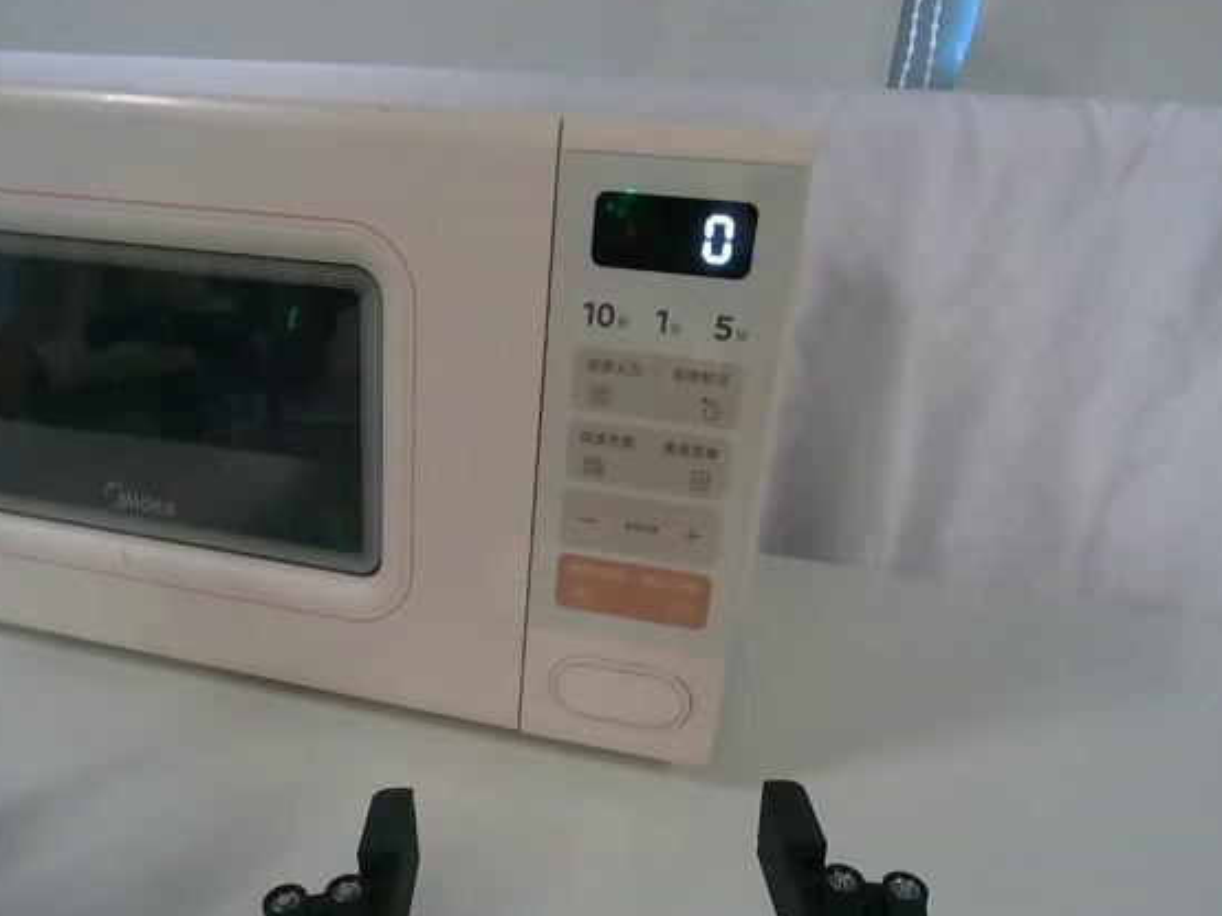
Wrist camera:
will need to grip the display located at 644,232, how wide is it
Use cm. 2.3
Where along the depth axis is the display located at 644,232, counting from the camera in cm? 28.5
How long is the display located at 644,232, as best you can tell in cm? 5.2
